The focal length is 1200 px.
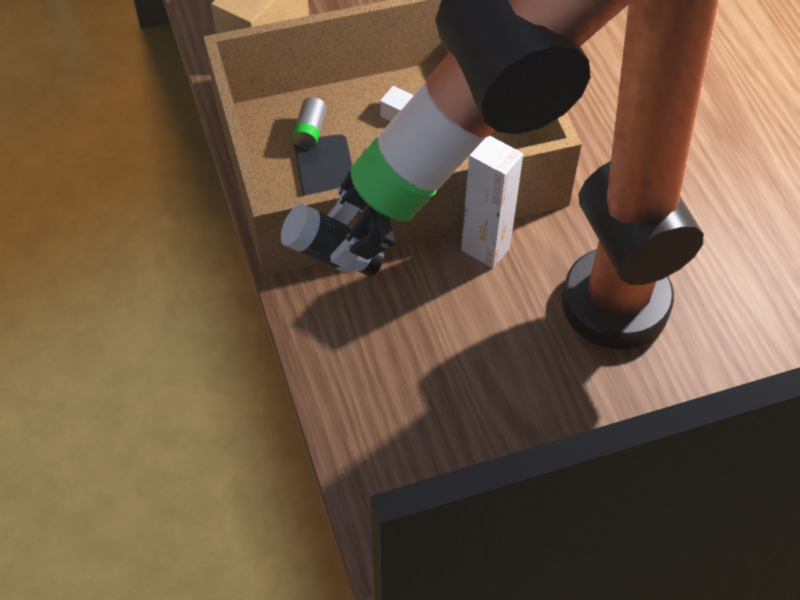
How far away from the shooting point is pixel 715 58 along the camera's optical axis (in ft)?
5.504

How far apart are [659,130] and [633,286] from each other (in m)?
0.269

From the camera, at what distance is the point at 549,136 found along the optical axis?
4.924 feet

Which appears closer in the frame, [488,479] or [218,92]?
[488,479]

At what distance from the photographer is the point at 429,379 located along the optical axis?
1.390 metres

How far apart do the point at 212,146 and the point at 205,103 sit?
0.078 m

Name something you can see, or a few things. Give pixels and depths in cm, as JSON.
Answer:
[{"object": "battery", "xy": [309, 123], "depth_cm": 154.8}, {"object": "bottle", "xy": [322, 239], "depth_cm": 111.5}]

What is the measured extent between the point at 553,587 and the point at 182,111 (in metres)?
1.968

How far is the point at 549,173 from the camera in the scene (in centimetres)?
146.2

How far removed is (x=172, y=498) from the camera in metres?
2.204

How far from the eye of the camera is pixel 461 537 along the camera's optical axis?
2.699 ft

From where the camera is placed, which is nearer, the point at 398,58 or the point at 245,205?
the point at 245,205

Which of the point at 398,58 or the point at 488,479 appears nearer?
the point at 488,479

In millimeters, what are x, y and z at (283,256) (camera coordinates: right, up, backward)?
(-141, 53, -1447)

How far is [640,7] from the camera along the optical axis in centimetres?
101.1

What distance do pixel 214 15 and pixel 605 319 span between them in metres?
0.668

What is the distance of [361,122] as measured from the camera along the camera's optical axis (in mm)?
1604

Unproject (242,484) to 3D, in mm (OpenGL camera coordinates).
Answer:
(-292, -342, -2221)
